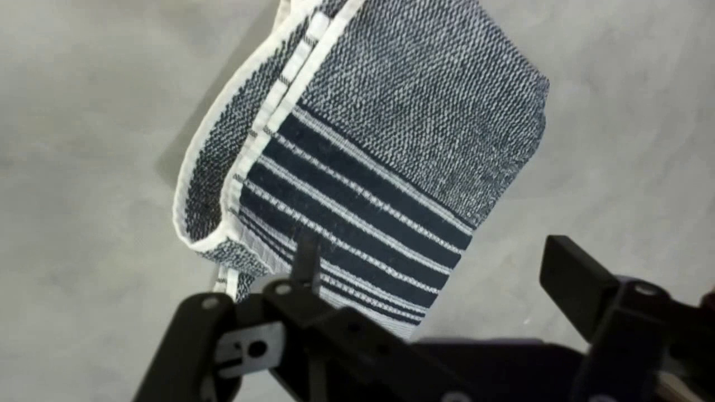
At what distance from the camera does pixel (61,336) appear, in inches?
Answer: Estimated at 11.1 inches.
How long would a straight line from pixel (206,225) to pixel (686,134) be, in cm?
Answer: I get 48.9 centimetres.
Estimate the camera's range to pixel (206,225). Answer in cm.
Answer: Maybe 23.5 centimetres.
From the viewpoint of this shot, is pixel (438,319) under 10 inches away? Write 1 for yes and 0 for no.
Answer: 0
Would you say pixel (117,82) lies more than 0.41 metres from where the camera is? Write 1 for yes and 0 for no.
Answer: 0
